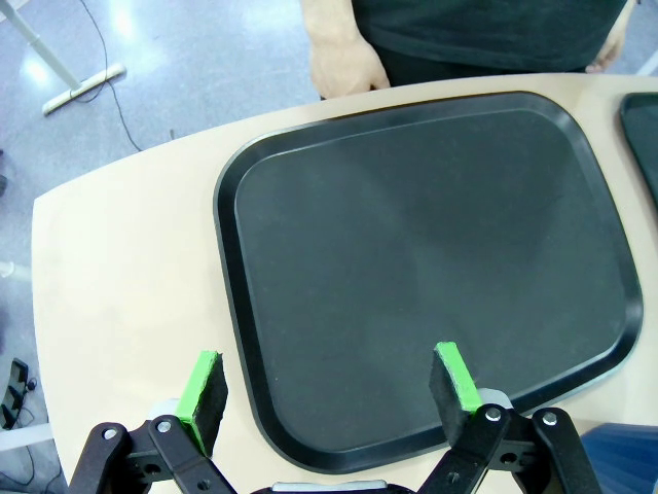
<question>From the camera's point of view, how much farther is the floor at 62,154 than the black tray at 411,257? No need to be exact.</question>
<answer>about 102 centimeters</answer>
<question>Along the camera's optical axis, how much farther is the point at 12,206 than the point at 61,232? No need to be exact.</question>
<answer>about 96 centimeters</answer>
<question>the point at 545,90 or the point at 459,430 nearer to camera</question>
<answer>the point at 459,430</answer>
